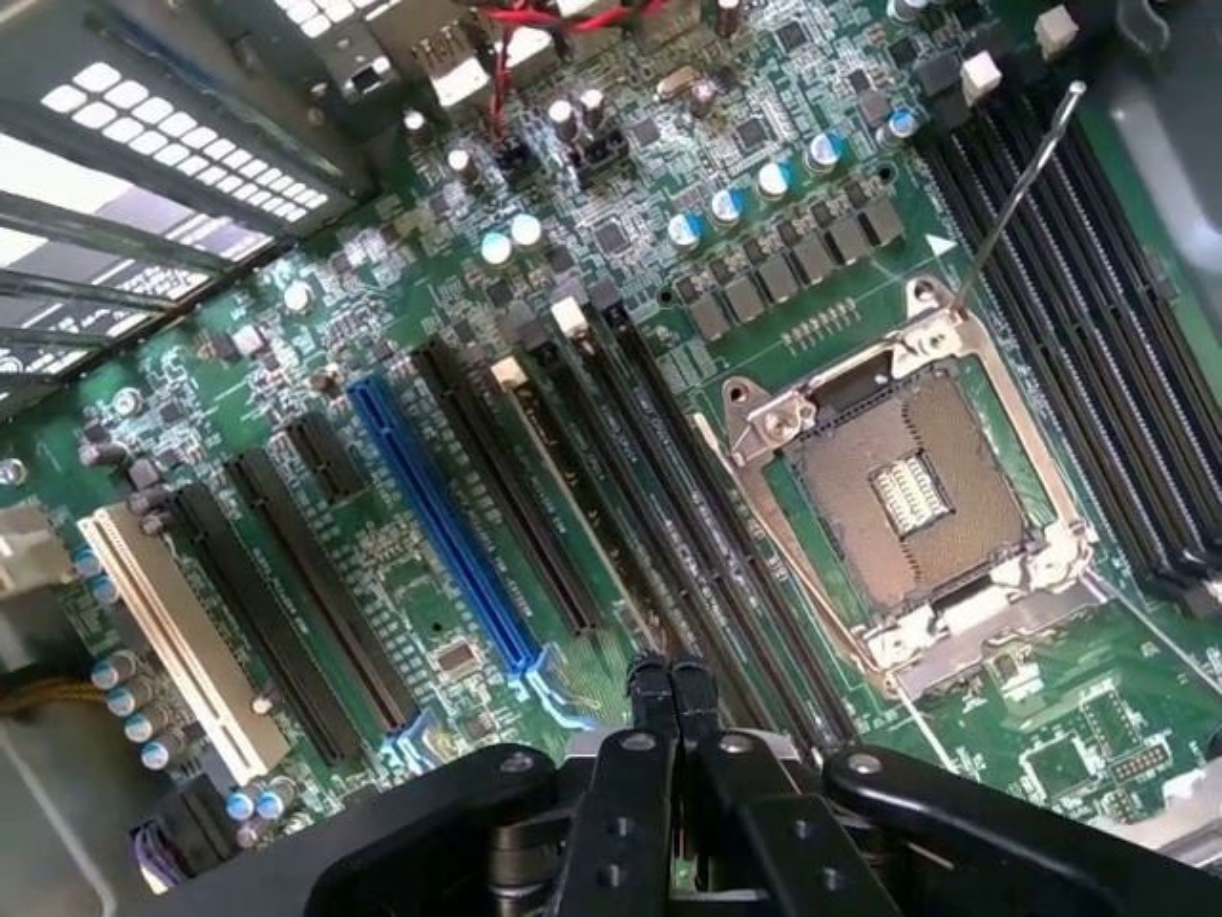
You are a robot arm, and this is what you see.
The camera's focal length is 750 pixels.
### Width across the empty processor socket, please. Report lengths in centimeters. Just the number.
4.9

